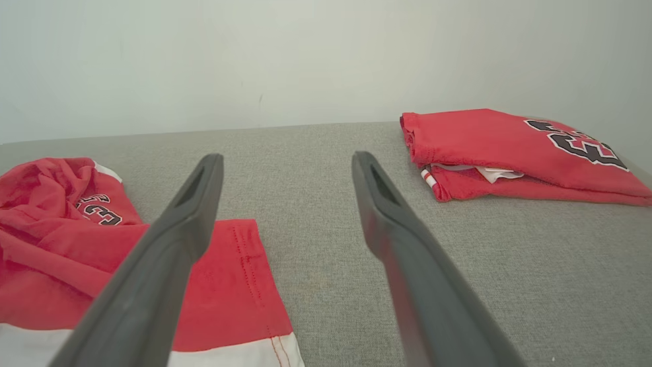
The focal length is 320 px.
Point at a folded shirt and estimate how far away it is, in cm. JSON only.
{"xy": [504, 155], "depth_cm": 30.8}
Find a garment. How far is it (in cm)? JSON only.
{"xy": [41, 241], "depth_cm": 23.0}
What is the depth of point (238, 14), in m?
0.597
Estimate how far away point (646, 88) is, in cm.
57.7
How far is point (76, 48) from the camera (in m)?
0.653
